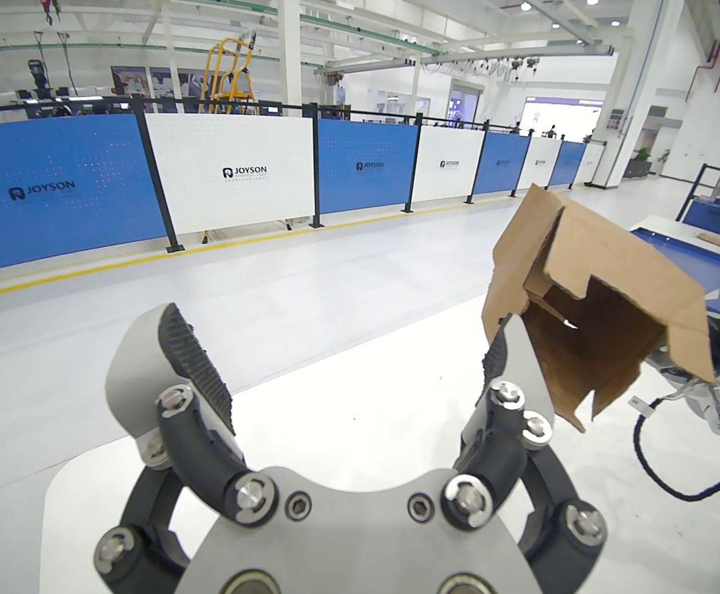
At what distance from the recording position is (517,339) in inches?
4.03

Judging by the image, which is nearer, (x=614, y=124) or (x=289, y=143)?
(x=289, y=143)

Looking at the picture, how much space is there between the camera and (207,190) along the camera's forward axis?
7.721 feet

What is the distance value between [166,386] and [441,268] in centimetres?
245.8

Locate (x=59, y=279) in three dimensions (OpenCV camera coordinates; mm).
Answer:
(-2120, -128, 1896)

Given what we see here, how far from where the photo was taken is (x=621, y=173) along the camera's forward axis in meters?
5.132

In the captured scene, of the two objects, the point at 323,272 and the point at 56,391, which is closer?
the point at 56,391

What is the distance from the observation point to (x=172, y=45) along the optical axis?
3.983 m

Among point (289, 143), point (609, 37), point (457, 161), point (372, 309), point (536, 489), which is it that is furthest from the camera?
point (609, 37)

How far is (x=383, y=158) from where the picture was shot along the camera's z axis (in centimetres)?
322.2

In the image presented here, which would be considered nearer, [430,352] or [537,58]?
[430,352]

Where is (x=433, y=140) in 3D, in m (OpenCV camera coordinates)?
(0.881, -1.869, 3.450)

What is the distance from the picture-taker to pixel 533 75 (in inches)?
224.81

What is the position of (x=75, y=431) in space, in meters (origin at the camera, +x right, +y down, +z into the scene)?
(-1.100, 0.517, 1.014)

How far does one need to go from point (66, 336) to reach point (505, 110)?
7.889 meters

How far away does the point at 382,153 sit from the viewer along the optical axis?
125.83 inches

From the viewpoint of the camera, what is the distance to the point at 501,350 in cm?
10.1

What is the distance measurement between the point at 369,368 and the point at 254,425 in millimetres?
209

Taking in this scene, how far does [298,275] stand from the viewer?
7.040ft

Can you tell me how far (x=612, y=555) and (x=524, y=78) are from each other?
8.013m

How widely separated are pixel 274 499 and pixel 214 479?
1.5cm

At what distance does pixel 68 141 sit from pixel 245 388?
199.3cm

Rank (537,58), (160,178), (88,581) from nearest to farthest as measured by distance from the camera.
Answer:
(88,581) < (160,178) < (537,58)
